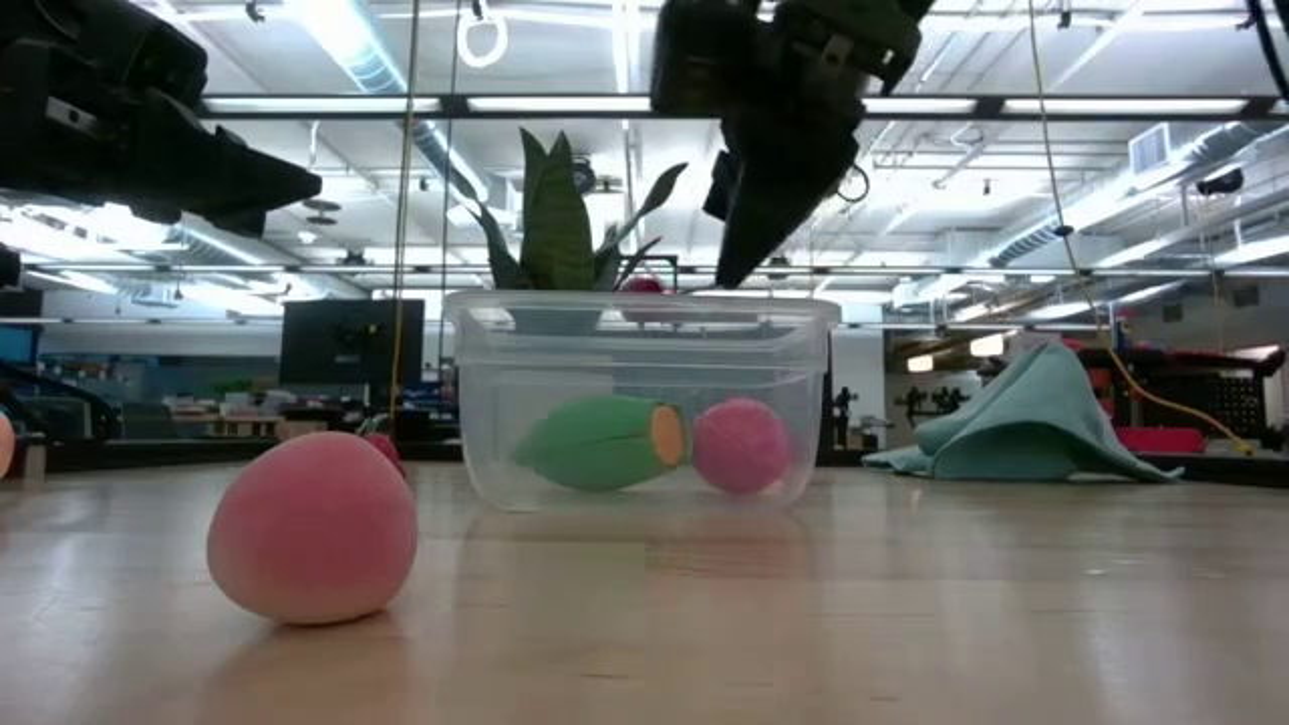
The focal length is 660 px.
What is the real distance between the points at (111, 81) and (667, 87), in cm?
30.6
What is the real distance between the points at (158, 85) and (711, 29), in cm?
32.8
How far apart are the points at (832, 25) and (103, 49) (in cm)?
38.6
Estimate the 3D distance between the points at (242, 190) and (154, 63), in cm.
9.6
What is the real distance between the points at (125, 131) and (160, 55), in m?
0.07
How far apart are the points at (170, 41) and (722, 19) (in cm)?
32.1
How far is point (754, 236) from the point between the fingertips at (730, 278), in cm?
2.3
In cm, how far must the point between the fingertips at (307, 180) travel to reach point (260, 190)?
2.6
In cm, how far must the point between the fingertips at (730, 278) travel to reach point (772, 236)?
2.8
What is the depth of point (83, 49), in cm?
36.0
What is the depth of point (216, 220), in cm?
40.5
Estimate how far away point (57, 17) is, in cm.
38.3
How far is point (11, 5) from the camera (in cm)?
36.7
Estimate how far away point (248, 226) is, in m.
0.47
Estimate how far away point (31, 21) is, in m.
0.37
